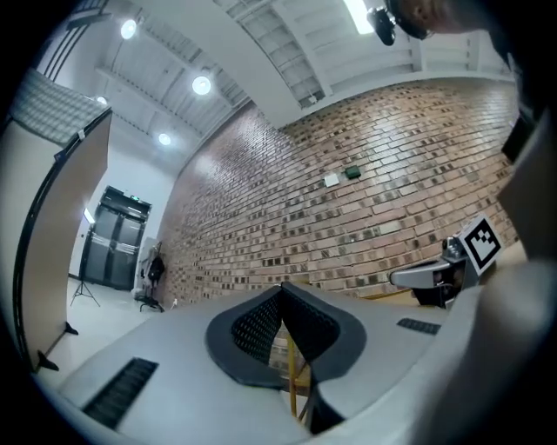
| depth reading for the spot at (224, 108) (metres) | 3.55 |
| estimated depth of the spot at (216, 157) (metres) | 2.44 |
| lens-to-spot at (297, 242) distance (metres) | 0.86 |
